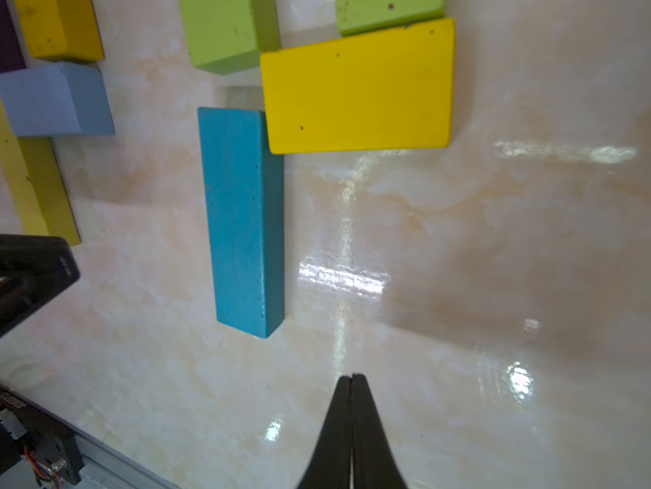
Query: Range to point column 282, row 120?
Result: 96mm
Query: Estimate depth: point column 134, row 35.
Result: 129mm
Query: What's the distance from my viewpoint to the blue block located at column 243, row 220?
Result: 115mm
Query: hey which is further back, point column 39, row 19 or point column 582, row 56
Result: point column 39, row 19
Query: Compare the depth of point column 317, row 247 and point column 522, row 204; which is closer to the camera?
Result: point column 522, row 204
